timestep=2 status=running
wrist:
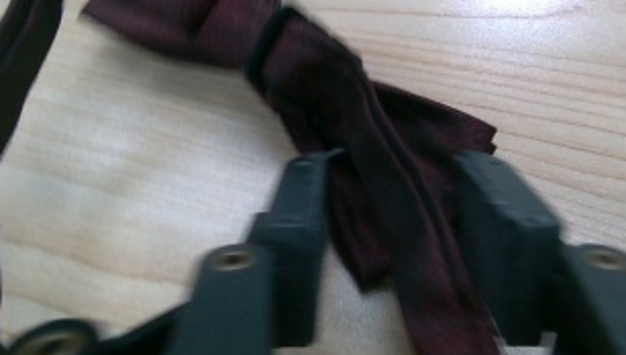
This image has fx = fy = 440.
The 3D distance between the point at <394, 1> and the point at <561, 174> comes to 74 millimetres.
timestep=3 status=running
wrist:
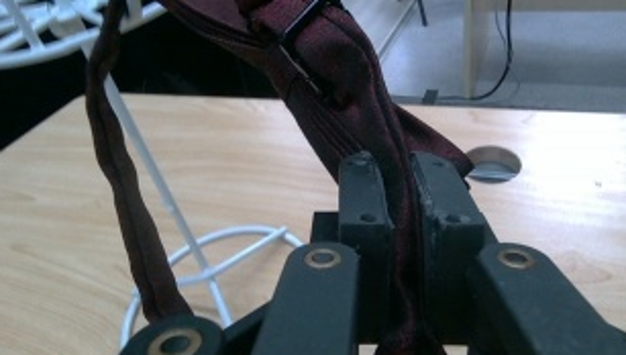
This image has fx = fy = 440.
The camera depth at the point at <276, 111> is 492 millimetres.
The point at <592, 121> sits 364 millimetres from the camera.
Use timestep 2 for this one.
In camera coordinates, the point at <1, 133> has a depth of 135 millimetres.
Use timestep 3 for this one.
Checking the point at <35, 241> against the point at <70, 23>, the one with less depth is the point at <70, 23>.
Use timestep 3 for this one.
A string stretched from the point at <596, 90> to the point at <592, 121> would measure 1338 millimetres.
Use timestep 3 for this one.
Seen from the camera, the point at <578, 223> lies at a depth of 292 millimetres.
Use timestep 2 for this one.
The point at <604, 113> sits 116 millimetres from the camera.
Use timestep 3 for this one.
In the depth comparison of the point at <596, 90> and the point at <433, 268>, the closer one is the point at <433, 268>.
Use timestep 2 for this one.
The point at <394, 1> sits 139 millimetres from the camera.
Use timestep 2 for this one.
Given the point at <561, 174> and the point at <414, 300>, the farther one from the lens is the point at <561, 174>.
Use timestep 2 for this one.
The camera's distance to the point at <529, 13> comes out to 131 millimetres.
